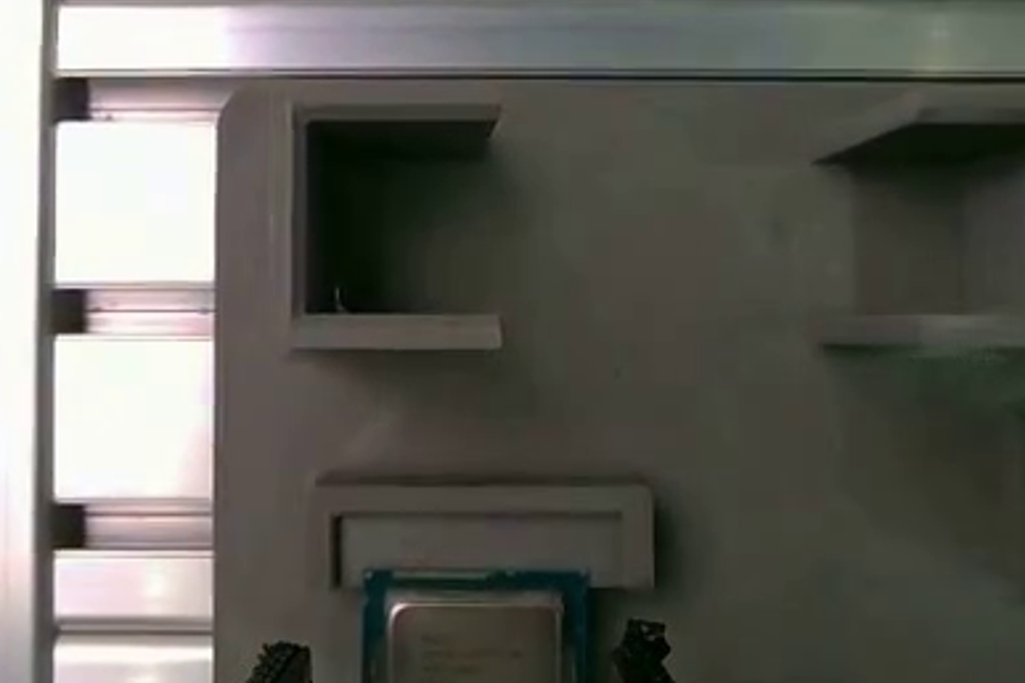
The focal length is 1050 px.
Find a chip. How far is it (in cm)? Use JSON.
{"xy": [472, 655], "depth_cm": 17.3}
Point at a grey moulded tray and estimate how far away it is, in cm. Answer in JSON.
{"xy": [991, 197], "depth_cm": 17.8}
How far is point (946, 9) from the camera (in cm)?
19.8
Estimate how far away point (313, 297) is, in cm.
16.1
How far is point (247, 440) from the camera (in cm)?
18.9
